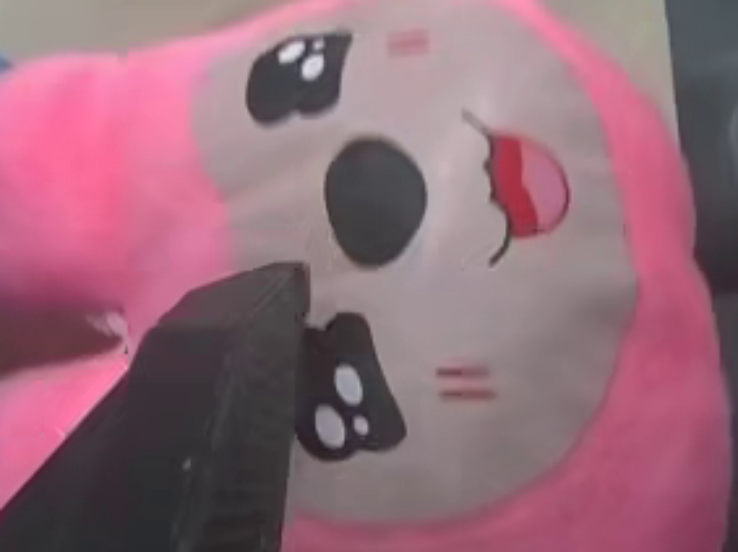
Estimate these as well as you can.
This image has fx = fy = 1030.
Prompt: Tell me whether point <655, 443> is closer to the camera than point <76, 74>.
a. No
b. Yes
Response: b

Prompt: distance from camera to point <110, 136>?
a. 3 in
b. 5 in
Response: b

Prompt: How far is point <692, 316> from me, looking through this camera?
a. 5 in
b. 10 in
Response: a

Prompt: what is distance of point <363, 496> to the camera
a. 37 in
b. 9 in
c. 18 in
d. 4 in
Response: d

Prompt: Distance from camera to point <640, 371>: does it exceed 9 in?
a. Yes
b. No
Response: b

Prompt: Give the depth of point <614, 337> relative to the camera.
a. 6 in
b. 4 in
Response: b

